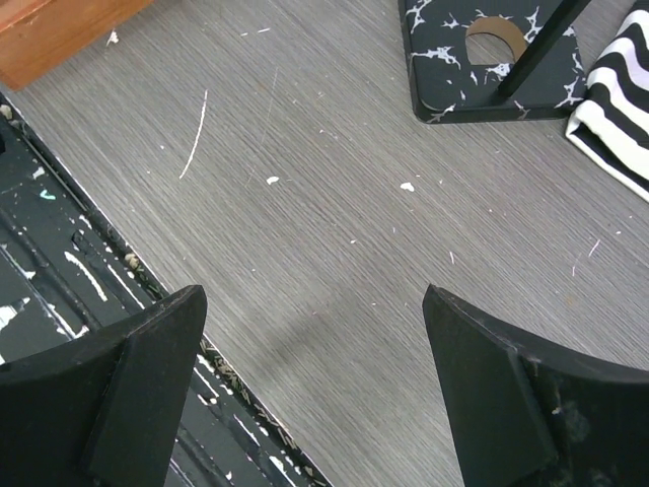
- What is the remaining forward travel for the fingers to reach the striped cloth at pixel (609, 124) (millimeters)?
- 189 mm
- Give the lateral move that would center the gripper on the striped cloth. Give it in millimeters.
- right: 229 mm
